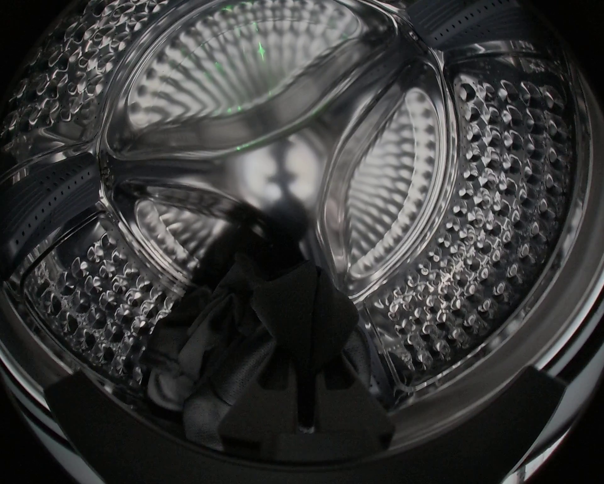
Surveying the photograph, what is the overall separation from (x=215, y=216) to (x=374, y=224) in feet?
0.71

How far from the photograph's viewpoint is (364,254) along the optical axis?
258mm

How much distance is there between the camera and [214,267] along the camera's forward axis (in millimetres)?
232

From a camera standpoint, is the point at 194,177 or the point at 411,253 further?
the point at 411,253

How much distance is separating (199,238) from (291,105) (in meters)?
0.19

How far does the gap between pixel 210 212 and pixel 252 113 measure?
0.11 meters

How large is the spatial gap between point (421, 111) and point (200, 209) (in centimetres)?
29.7

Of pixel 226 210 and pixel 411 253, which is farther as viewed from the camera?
pixel 411 253

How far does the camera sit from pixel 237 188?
147 mm

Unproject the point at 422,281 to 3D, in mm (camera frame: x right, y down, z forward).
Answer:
(190, 62, 217)

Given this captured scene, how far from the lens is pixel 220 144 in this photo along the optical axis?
0.12m

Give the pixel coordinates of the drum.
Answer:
(503,190)

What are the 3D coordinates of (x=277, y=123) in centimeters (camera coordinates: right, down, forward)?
(-2.0, -9.7, 11.7)

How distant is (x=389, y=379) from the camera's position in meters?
0.16

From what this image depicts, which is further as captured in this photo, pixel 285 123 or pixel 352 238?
pixel 352 238

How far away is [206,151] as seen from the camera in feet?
0.40

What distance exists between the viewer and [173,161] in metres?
0.13

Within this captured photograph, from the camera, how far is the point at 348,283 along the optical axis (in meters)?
0.27

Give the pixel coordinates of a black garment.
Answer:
(303, 309)
